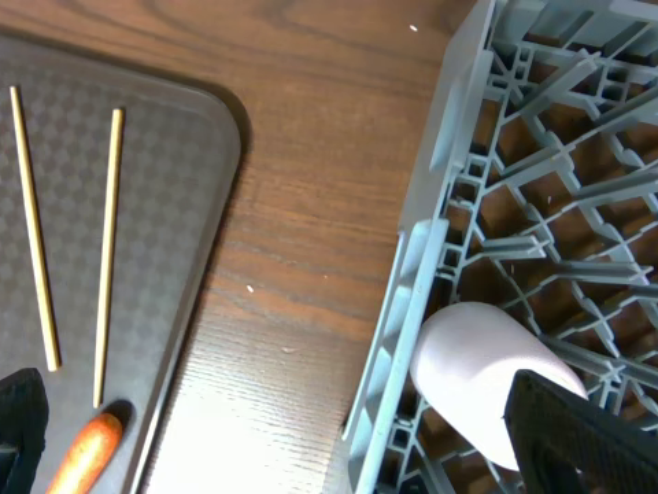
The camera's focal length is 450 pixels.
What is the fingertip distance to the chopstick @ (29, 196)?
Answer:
~35.8 cm
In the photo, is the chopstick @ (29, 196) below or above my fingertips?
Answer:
above
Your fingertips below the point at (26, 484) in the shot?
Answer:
no
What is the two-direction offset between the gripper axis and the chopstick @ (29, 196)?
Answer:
left 21.5 cm and down 4.7 cm
